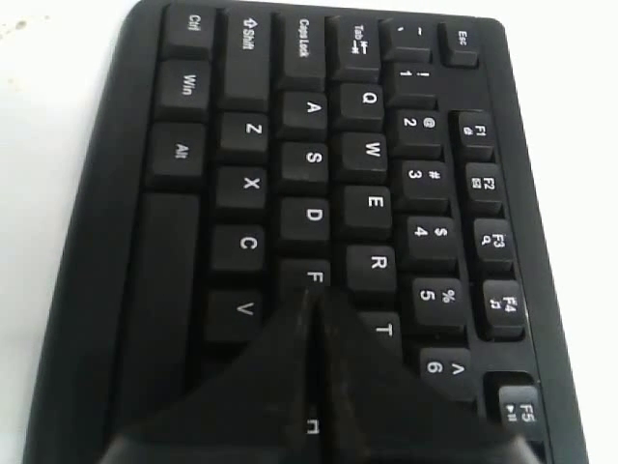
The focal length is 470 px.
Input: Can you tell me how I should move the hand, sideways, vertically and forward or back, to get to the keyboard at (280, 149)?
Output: Travel 0.010 m left, 0.040 m up and 0.046 m forward.
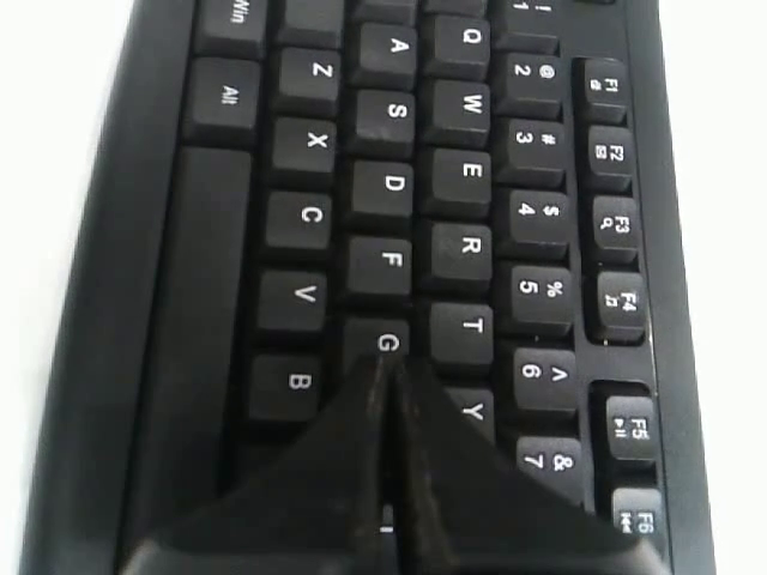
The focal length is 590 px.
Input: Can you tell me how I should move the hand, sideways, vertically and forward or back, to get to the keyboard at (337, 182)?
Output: Travel 0.012 m left, 0.042 m up and 0.039 m forward.
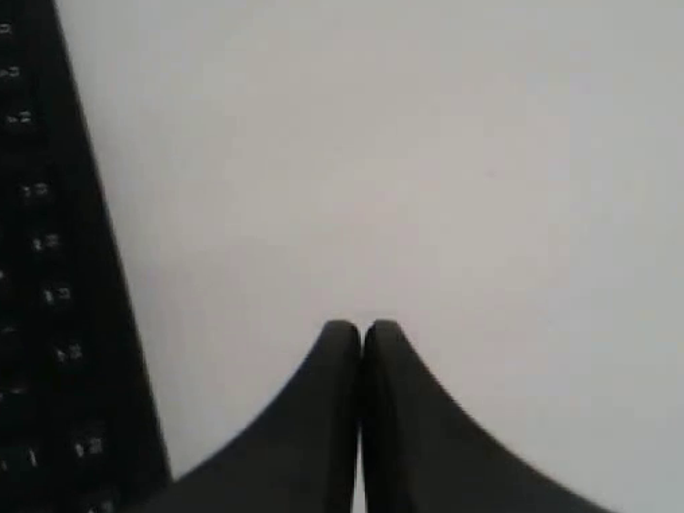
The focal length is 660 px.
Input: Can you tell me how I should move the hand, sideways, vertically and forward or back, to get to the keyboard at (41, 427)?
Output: Travel 0.093 m left, 0.054 m down and 0.065 m forward.
